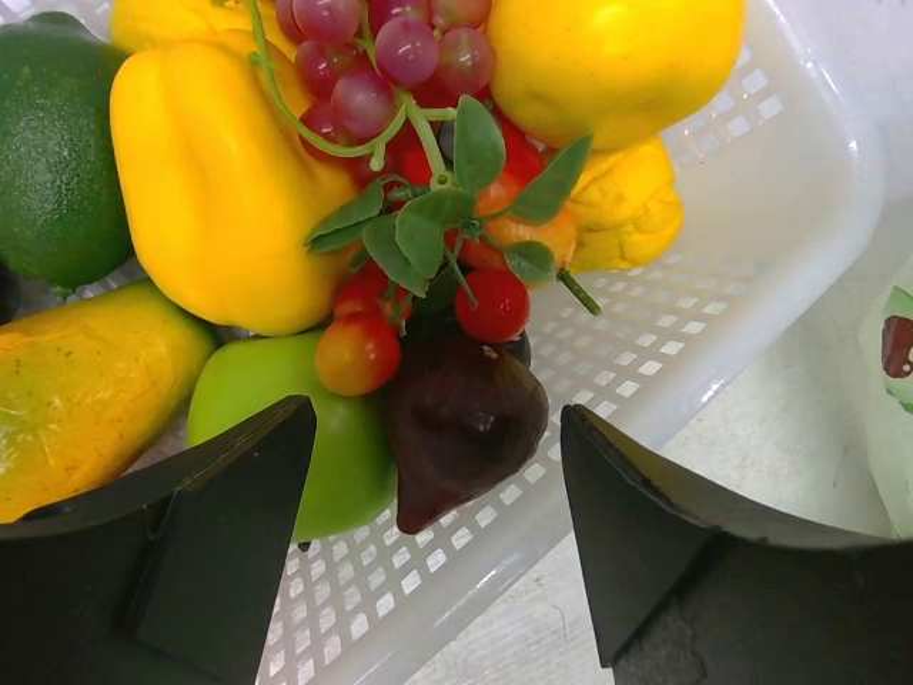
If the green apple seen at <258, 377> slid sideways at a constant speed, which way, left or right, would get it out of the photo sooner?
left
If a cloth were dragged sideways across the view toward the right, which would be the final one it met, the dark purple fig seen at <457, 414> or the green apple seen at <258, 377>?
the dark purple fig
